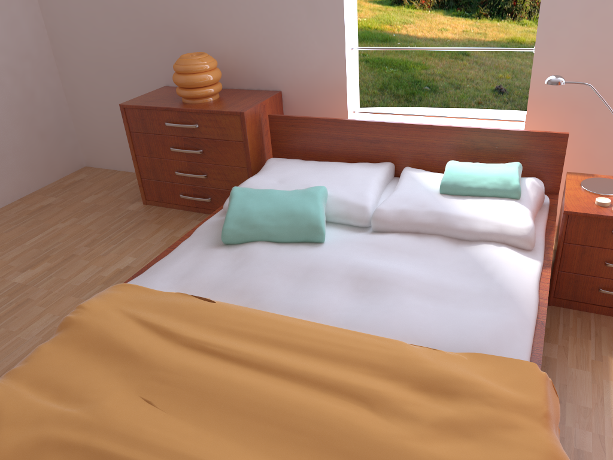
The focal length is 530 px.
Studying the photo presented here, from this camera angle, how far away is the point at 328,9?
2.64 meters

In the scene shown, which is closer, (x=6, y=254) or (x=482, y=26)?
(x=6, y=254)

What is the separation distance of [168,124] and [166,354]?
1669 millimetres

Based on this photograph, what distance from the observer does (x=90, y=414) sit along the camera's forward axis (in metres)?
1.34

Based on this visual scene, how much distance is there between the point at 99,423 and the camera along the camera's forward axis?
1310mm

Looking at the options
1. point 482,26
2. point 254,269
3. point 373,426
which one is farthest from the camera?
point 482,26

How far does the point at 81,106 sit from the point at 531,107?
2.88m

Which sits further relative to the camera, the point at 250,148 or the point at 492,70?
the point at 492,70

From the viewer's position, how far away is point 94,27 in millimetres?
3301

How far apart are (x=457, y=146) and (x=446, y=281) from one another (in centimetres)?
88

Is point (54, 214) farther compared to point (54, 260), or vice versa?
point (54, 214)

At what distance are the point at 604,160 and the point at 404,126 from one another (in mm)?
926

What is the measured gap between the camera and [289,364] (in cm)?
143

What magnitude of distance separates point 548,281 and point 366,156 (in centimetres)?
114

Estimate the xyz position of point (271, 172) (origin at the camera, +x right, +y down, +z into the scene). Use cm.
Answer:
(-17, -27, 251)

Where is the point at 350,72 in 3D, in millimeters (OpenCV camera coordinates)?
(233, -834, 2807)

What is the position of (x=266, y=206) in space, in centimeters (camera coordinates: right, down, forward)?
(-16, -9, 211)

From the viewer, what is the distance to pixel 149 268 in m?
2.01

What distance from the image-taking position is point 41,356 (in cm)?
157

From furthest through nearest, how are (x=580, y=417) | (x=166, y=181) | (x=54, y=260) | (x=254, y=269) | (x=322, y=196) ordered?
(x=166, y=181) > (x=54, y=260) > (x=322, y=196) > (x=254, y=269) > (x=580, y=417)

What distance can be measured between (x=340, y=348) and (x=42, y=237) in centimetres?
218

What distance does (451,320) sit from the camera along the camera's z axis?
5.27 ft

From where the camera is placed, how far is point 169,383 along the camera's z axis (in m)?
1.42
